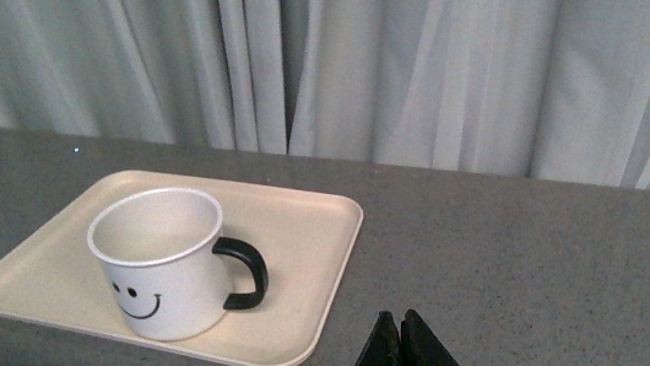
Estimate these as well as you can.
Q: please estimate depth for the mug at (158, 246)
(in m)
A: Roughly 0.397 m
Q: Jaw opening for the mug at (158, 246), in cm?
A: Roughly 8.3 cm
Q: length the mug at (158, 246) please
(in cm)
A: Roughly 11.7 cm
